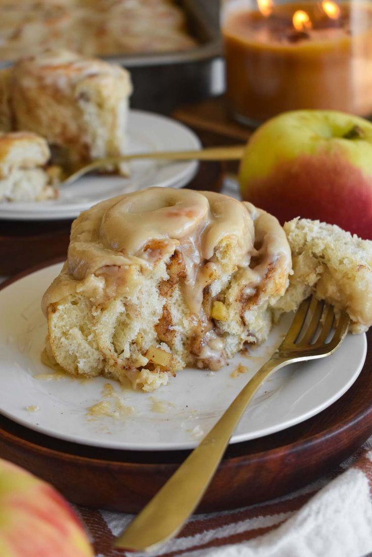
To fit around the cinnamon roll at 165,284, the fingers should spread ten centimetres.
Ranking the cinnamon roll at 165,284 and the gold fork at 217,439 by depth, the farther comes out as the cinnamon roll.
